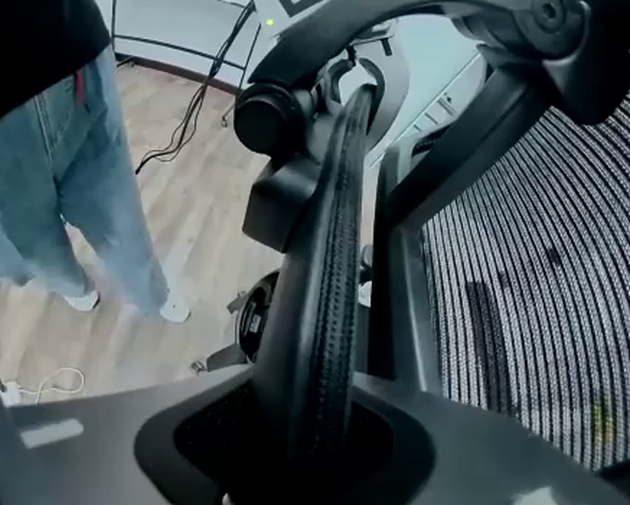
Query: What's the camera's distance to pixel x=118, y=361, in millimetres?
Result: 602 millimetres, roughly.
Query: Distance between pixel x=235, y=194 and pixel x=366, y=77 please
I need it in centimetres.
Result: 144.2 centimetres or so.
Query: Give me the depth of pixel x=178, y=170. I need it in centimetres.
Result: It's about 111.7 centimetres away.
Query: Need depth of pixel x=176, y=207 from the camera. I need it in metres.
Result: Around 1.021 metres.
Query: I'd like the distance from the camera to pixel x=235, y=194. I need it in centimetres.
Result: It's roughly 125.4 centimetres from the lens.
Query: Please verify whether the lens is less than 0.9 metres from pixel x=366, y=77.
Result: No.
